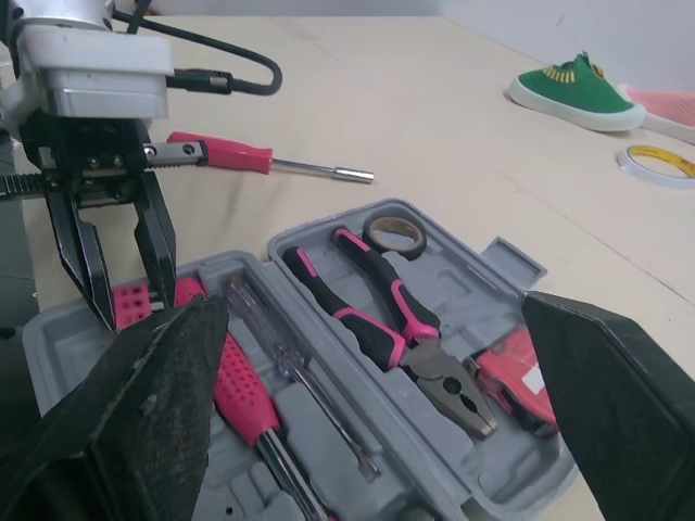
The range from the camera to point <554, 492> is 7 inches.
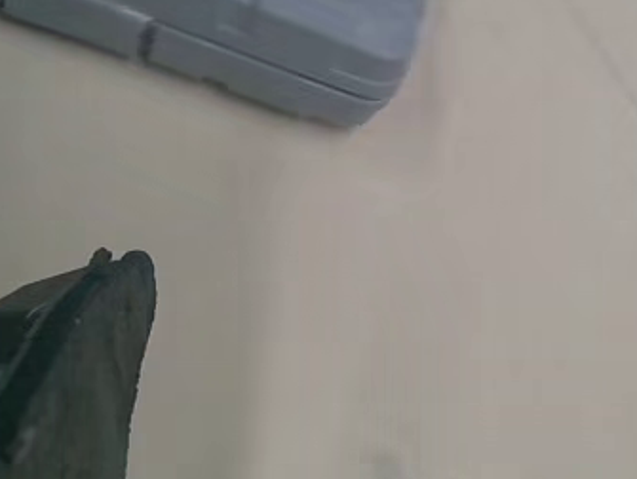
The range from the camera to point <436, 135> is 10 inches.
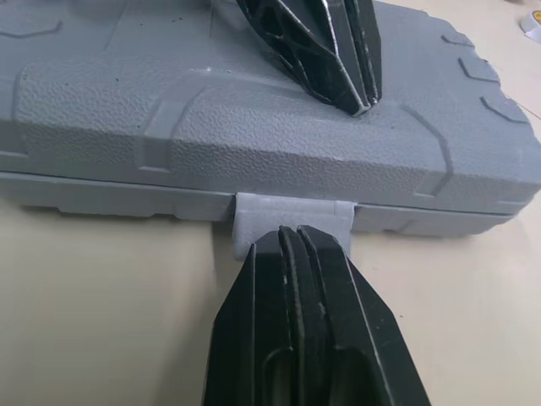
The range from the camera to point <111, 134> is 3 inches.
